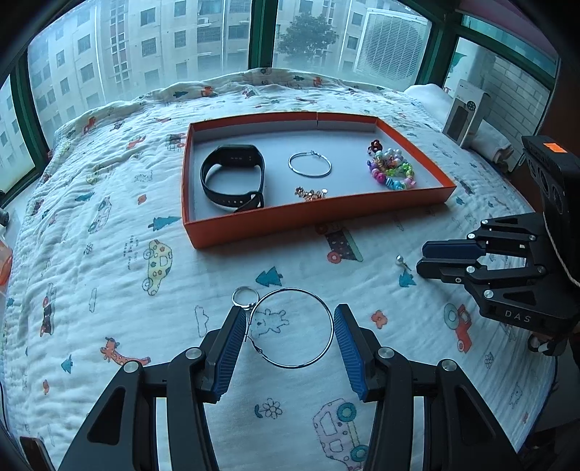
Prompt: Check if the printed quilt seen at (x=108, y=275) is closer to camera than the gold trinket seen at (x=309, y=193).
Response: Yep.

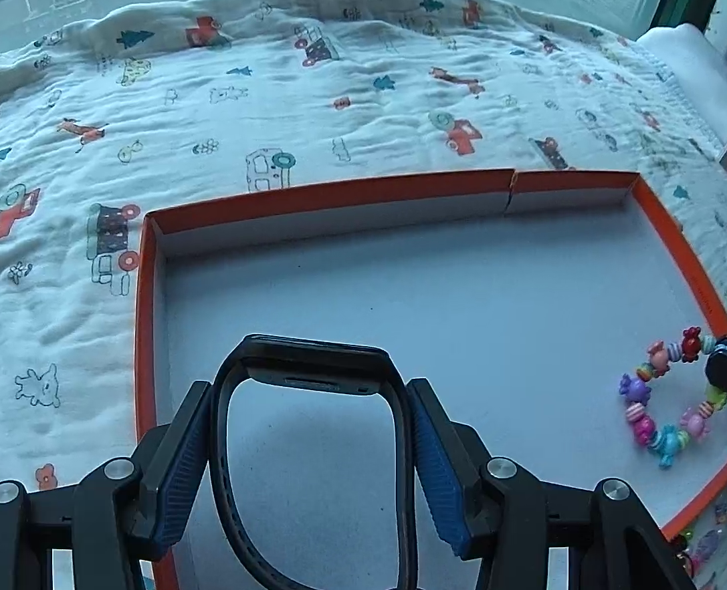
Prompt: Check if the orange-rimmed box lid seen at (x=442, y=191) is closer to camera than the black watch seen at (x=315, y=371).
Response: Nope.

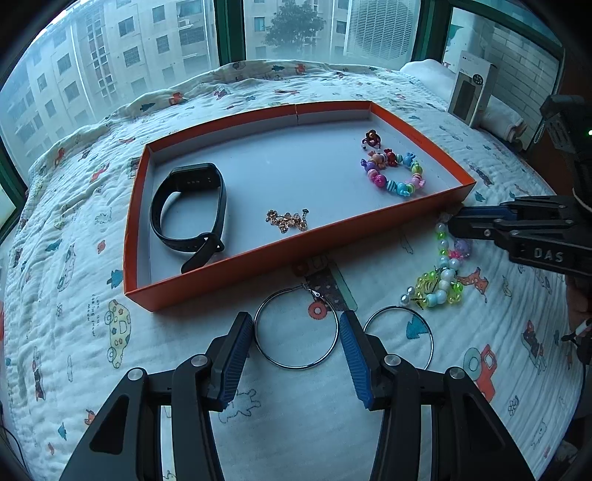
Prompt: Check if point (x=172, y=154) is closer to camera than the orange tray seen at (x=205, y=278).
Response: Nope.

